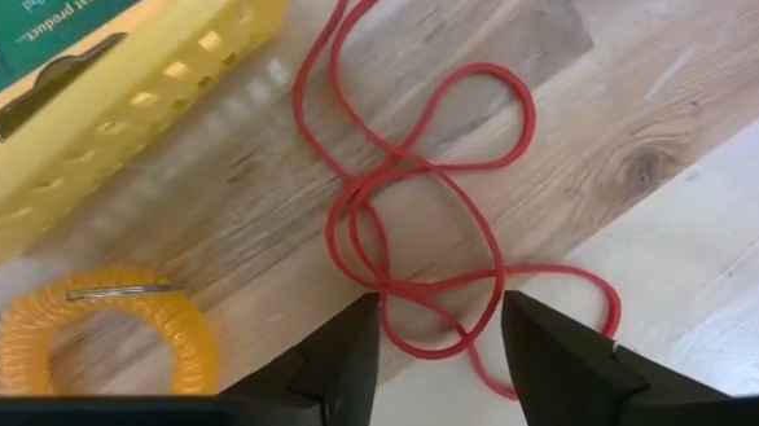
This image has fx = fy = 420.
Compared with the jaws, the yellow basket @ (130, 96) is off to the left.
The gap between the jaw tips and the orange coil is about 95mm.
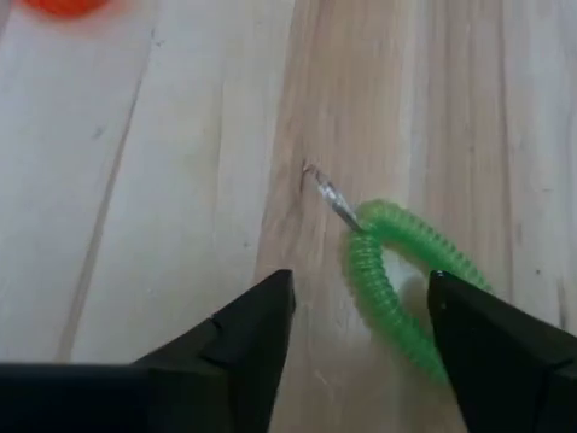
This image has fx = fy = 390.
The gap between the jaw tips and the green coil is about 18mm.
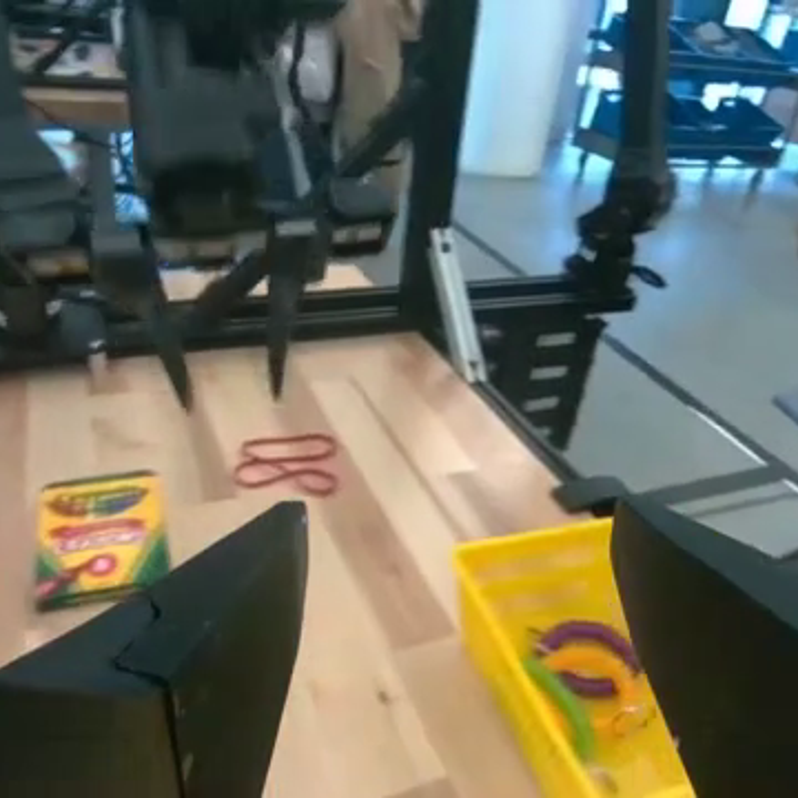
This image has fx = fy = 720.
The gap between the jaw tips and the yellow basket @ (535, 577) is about 317mm.
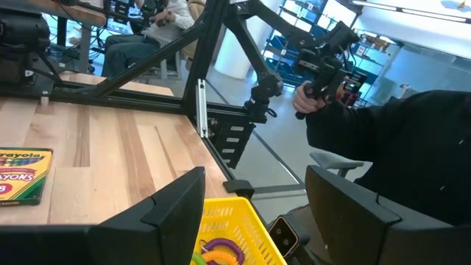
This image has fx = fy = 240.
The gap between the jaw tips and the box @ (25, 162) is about 369mm.
